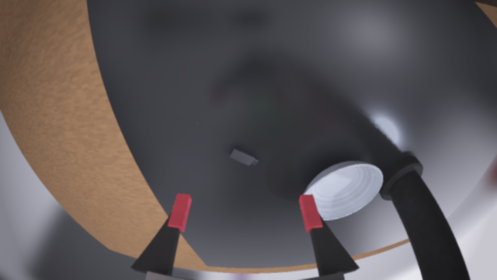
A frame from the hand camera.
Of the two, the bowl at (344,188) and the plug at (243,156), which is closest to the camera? plug
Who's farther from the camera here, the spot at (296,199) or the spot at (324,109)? spot at (296,199)
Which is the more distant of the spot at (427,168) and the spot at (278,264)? spot at (278,264)
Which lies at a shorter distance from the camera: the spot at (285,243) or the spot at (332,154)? spot at (332,154)
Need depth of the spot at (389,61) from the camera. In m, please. 0.137
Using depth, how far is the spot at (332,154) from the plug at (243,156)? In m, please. 0.108
